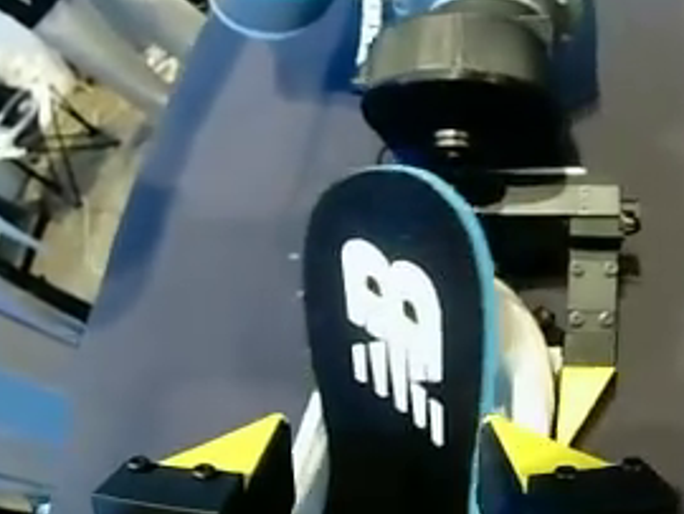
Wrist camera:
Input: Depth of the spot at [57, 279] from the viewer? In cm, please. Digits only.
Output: 197.8
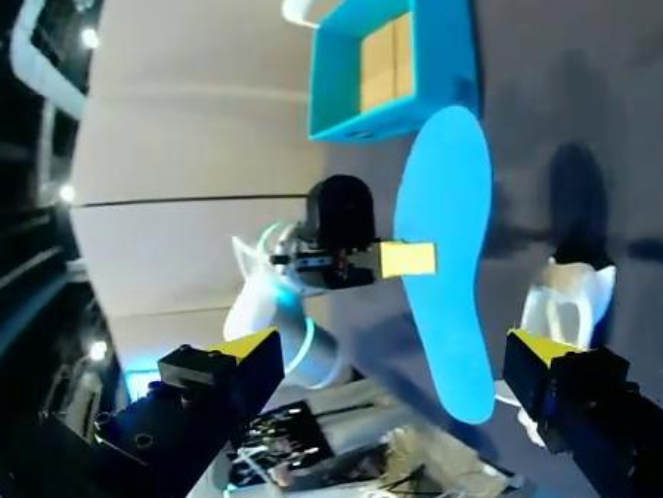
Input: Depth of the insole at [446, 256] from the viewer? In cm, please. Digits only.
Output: 20.6
